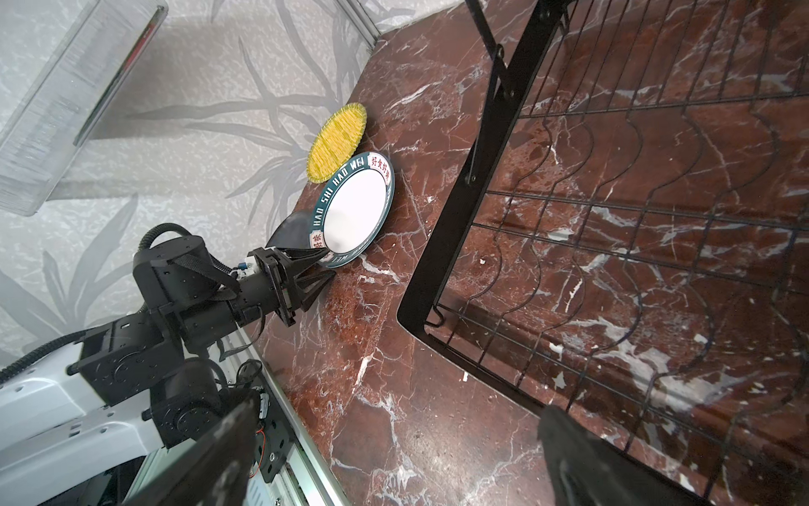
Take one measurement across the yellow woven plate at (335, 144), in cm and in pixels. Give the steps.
Actual size ≈ 17.8 cm
Opposite edges: (312, 181), (360, 104)
Size in the image = √((360 - 312)² + (181 - 104)²) = 91 px
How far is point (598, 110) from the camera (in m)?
0.29
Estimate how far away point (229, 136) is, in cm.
61.2
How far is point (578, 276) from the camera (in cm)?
25.4
